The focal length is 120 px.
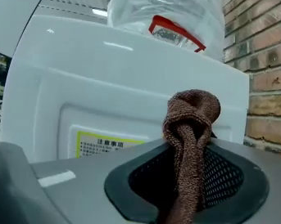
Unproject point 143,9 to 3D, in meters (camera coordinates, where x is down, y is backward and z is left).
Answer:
(-0.141, -0.141, 0.008)

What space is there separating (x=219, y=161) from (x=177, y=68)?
0.086 metres

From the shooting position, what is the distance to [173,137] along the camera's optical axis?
0.091m

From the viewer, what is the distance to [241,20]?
24.5cm

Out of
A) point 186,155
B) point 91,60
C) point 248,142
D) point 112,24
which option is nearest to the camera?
point 186,155

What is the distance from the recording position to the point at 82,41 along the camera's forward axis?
0.102m

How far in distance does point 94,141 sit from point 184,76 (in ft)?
0.327

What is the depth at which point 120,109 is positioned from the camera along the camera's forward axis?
111 mm

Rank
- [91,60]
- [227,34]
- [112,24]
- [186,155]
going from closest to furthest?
[186,155] < [91,60] < [112,24] < [227,34]

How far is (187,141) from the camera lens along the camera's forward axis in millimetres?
83

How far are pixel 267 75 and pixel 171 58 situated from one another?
273mm

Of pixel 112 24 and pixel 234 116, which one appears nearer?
pixel 234 116

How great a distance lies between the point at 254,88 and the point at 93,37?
0.351m

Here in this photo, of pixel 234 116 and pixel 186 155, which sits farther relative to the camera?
pixel 234 116

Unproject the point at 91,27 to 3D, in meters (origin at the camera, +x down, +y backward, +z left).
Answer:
(-0.072, -0.101, 0.051)

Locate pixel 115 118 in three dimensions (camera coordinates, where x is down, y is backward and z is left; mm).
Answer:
(6, -112, 21)

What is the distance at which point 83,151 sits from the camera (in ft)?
0.375

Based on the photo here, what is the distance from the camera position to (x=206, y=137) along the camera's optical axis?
84mm

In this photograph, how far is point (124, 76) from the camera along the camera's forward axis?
108mm

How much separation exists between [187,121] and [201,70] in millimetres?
62

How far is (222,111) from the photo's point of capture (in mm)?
118

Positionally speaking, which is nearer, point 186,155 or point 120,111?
point 186,155

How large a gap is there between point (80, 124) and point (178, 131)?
0.262ft
